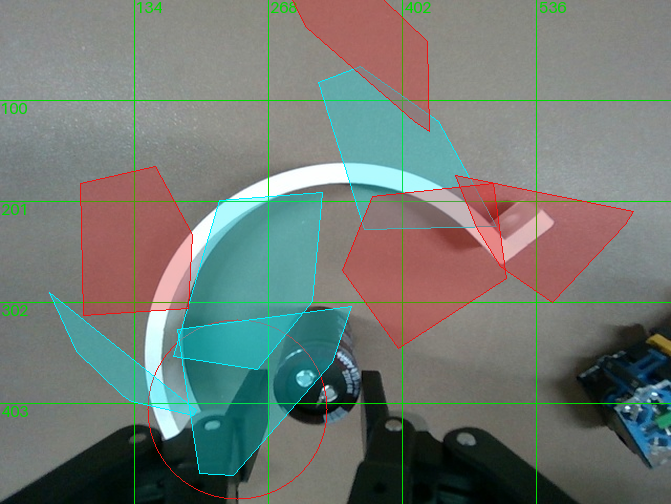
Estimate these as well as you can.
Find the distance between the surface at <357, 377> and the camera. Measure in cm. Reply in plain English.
Somewhere near 14.1 centimeters.
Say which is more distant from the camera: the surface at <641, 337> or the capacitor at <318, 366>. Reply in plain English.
Farther: the surface at <641, 337>
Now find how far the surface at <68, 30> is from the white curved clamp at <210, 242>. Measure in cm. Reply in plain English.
I'd say 10.3 centimeters.
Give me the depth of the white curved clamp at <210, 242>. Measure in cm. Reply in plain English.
I'd estimate 15.8 centimeters.
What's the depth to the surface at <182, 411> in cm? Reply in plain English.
Depth: 17.3 centimeters.
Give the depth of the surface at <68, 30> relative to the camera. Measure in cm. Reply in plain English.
Maybe 16.1 centimeters.
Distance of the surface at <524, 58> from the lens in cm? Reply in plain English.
About 16.6 centimeters.
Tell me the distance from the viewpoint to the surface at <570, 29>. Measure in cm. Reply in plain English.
Roughly 16.4 centimeters from the viewpoint.
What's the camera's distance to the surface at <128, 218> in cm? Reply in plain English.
17.5 centimeters or so.
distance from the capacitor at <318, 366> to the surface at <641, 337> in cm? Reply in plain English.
Around 15.8 centimeters.
